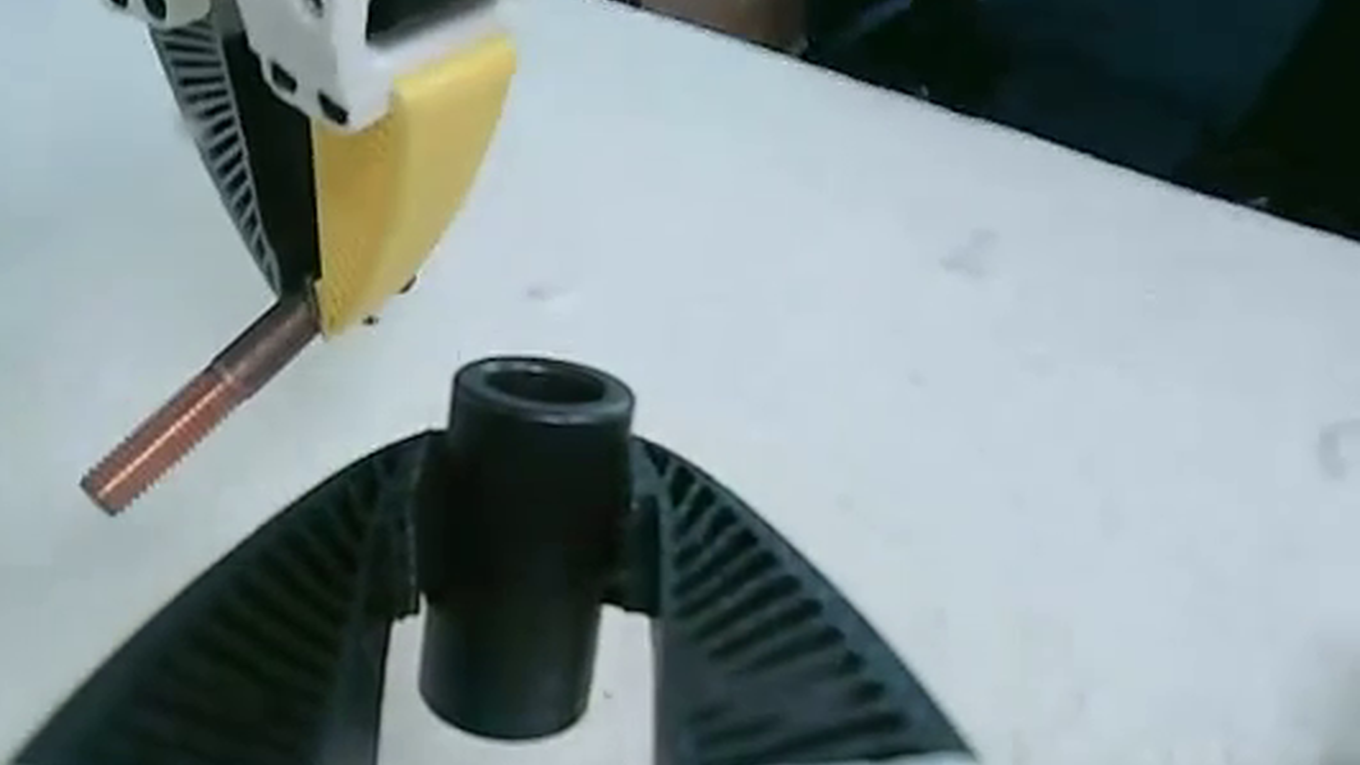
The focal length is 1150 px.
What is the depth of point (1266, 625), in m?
0.262
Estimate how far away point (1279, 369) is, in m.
0.340
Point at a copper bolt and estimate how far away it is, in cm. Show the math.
Position in the image: (290, 328)
Edge pixels: (96, 500), (311, 307)
Span in pixels = sqrt((311 - 96)^2 + (500 - 307)^2) = 289 px
Real span ≈ 5.0 cm
Depth = focal length * real span / span in pixels = 1150 * 5.0 / 289 = 19.9 cm
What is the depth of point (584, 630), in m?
0.126
